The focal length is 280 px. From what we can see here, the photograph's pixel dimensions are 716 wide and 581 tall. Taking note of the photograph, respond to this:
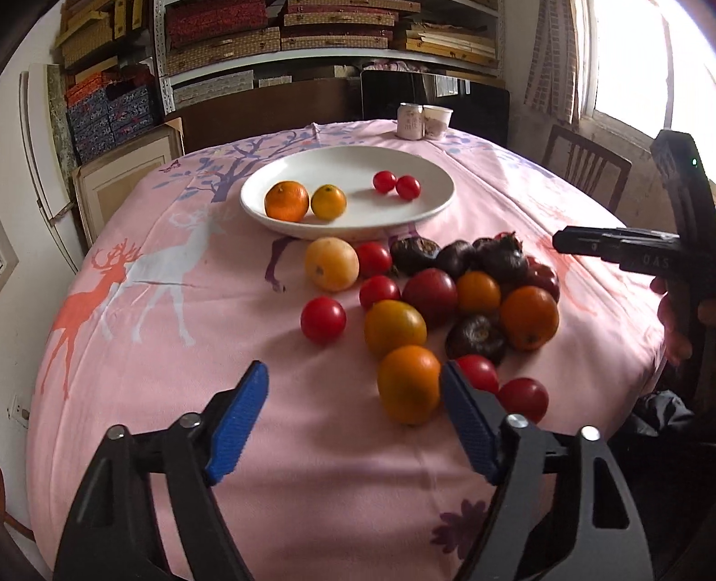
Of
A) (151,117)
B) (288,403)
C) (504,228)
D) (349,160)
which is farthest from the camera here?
(151,117)

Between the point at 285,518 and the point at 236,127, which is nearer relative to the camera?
the point at 285,518

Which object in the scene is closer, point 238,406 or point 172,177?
point 238,406

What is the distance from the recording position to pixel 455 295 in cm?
18.2

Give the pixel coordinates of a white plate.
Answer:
(429,208)

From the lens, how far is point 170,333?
181mm

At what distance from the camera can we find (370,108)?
1.130 meters

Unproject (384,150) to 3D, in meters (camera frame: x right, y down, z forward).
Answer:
(0.042, -0.219, 0.396)

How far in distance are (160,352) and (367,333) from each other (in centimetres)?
15.4

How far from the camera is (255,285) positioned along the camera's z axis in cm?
22.7

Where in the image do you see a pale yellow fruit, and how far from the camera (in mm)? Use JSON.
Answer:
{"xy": [331, 263], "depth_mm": 199}

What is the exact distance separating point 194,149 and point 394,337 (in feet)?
4.446

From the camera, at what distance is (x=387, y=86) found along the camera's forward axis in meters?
1.077

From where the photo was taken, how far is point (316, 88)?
1.061 metres

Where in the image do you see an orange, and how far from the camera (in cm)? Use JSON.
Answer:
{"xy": [409, 384], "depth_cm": 12.4}

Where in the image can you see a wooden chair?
(583, 163)

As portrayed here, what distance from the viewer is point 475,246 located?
22.7cm

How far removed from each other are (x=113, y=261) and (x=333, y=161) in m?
0.348

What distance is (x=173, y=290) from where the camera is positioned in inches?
8.54

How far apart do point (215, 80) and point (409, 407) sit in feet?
4.814

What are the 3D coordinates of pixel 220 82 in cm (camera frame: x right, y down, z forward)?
(-63.7, -98.0, 91.1)
